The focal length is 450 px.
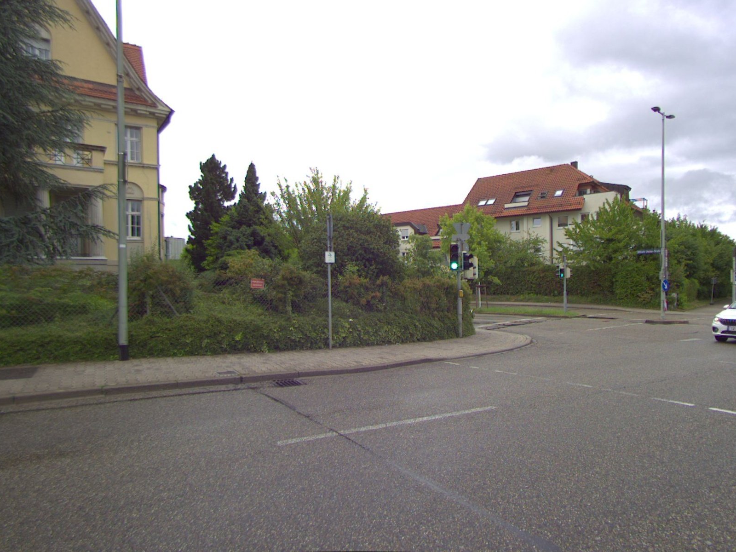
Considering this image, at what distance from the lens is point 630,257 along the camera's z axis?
35692 millimetres

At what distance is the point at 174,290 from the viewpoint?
8980 millimetres

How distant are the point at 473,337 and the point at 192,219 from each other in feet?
49.1

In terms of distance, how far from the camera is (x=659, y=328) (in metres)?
18.0

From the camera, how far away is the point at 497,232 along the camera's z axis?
45.3m

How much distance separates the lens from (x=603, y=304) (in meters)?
34.2

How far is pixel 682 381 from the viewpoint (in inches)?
291

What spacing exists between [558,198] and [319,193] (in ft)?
120

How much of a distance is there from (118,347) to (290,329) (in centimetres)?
343

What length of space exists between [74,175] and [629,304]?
35896 mm

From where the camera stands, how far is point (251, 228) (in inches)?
765

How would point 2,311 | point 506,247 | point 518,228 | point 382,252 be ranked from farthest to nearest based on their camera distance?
point 518,228
point 506,247
point 382,252
point 2,311

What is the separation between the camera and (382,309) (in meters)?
12.2

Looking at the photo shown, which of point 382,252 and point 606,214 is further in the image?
point 606,214

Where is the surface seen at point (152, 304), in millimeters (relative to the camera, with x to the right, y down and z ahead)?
(-4637, 597, 9636)

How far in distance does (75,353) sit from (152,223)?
1442 cm

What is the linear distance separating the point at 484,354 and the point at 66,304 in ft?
31.2

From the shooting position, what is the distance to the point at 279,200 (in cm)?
1705

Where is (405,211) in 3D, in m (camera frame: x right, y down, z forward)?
(5.25, -8.85, 65.04)

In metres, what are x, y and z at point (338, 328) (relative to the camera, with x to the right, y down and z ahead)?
(-0.73, 1.22, 10.98)

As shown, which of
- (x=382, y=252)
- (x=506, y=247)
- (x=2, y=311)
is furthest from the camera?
(x=506, y=247)

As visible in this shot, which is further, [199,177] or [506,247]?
[506,247]
